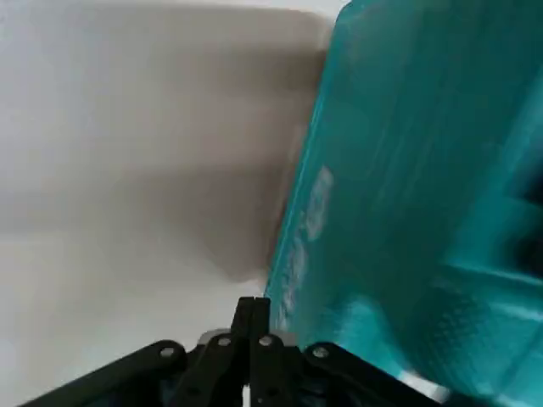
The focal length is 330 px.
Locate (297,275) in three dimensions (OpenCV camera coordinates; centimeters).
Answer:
(1.9, 5.2, 25.2)

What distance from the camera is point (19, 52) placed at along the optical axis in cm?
23.2

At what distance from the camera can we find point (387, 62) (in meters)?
0.157

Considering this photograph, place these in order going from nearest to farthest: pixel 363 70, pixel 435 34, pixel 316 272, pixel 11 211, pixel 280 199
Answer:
pixel 435 34 → pixel 363 70 → pixel 316 272 → pixel 11 211 → pixel 280 199

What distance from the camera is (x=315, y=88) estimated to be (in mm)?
313

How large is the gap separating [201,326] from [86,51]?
0.313m

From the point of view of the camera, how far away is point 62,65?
24.3 centimetres

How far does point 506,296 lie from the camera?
0.359 feet

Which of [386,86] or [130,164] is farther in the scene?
[130,164]

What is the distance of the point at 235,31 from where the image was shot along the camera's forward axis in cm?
26.9

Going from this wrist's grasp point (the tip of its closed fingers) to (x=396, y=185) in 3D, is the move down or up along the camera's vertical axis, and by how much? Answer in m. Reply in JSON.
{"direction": "up", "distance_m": 0.061}

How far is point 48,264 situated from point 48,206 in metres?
0.062

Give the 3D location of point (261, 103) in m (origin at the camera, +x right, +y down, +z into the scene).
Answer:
(-0.010, -0.096, 0.303)

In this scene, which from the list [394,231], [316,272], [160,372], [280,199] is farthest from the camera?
[280,199]

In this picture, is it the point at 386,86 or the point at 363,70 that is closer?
the point at 386,86

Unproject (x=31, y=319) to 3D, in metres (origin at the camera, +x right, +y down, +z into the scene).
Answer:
(-0.242, 0.111, 0.327)

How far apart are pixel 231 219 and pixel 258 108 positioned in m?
0.117

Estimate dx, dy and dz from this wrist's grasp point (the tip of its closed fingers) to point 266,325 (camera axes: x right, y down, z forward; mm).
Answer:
(6, -7, -33)

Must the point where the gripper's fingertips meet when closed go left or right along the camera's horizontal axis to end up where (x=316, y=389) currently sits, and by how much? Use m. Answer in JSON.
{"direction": "right", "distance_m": 0.021}

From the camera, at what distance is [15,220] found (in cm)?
28.0

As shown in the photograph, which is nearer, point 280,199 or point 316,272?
point 316,272

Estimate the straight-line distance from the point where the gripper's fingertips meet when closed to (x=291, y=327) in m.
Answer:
0.098

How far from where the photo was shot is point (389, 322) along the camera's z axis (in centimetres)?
14.1

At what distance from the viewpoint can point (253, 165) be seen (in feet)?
1.079

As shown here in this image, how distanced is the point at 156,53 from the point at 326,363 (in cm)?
25.6

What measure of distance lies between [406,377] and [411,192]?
0.243ft

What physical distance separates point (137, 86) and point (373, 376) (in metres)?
0.265
